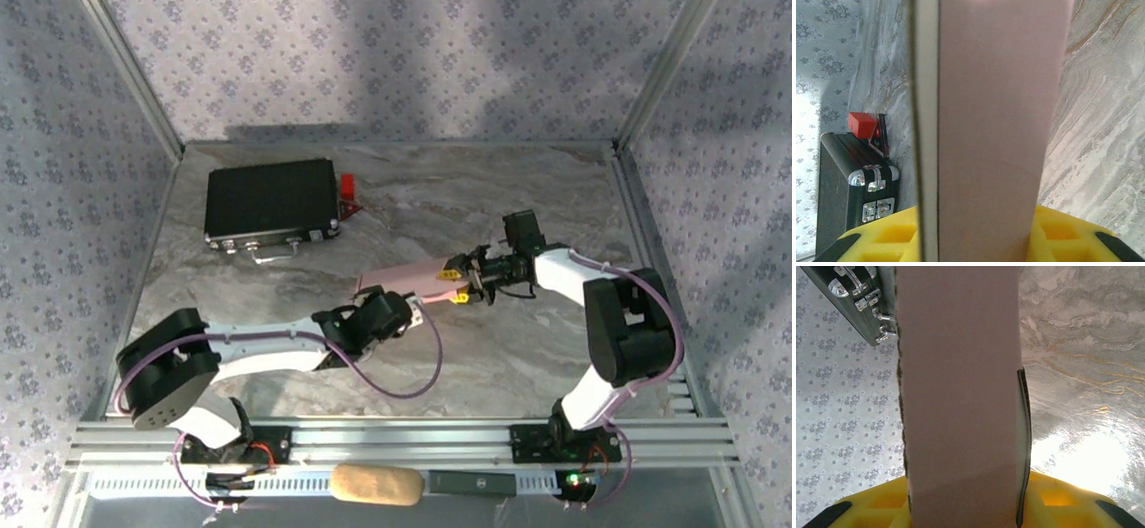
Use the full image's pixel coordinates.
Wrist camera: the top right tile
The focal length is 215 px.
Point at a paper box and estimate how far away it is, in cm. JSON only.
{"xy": [997, 125], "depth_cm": 5.0}
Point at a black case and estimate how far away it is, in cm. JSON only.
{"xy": [845, 174], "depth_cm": 27.0}
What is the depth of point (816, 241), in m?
0.420
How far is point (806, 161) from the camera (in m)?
0.511
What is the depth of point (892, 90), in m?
0.323
